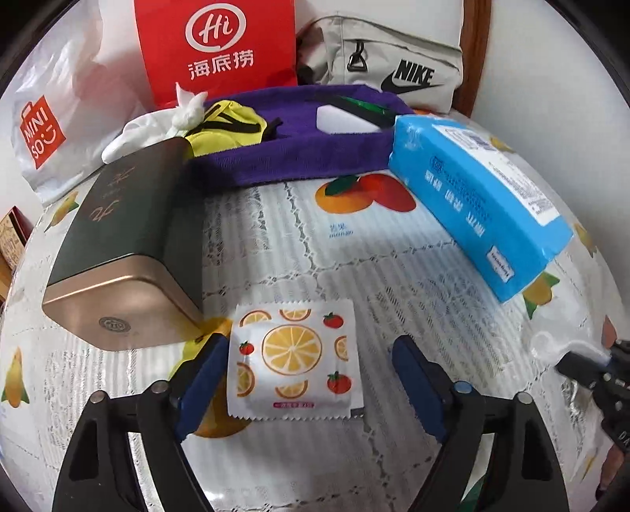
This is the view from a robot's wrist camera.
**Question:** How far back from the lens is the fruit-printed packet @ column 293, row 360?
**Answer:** 11.2cm.

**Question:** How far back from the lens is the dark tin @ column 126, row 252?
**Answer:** 7.2cm.

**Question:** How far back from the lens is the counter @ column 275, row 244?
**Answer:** 15.4cm.

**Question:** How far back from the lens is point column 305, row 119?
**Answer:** 26.7cm.

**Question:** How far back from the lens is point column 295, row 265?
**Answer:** 14.5cm.

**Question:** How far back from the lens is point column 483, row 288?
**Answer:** 13.6cm.

